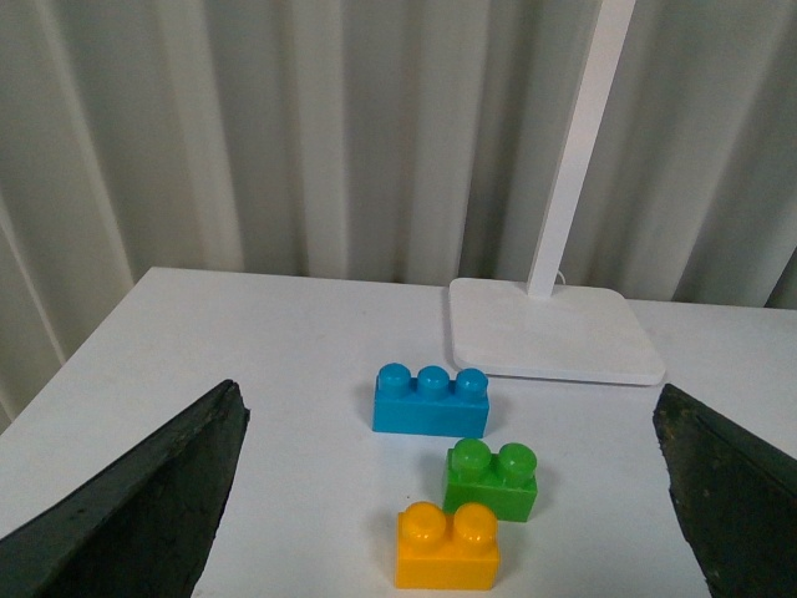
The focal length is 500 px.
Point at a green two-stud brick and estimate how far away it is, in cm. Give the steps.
Pixel: (493, 476)
Endpoints: (446, 476), (536, 484)
Apparent size = sqrt((536 - 446)^2 + (484 - 476)^2) = 90 px
Physical size: about 6.3 cm
Distance = focal length * physical size / apparent size = 500 * 6.3 / 90 = 35.0 cm
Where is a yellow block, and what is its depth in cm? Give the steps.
Pixel: (448, 546)
Endpoints: (396, 546), (497, 546)
Apparent size = 497 - 396 = 101 px
Physical size: about 6.1 cm
Distance = focal length * physical size / apparent size = 500 * 6.1 / 101 = 30.2 cm
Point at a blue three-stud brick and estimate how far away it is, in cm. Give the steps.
Pixel: (431, 399)
Endpoints: (375, 396), (488, 404)
Apparent size = sqrt((488 - 375)^2 + (404 - 396)^2) = 113 px
Physical size: about 9.3 cm
Distance = focal length * physical size / apparent size = 500 * 9.3 / 113 = 41.2 cm
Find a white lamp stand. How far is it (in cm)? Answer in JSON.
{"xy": [556, 332], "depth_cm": 55.7}
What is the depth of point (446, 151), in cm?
59.4
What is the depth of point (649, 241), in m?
0.651
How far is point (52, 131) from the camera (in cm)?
60.7
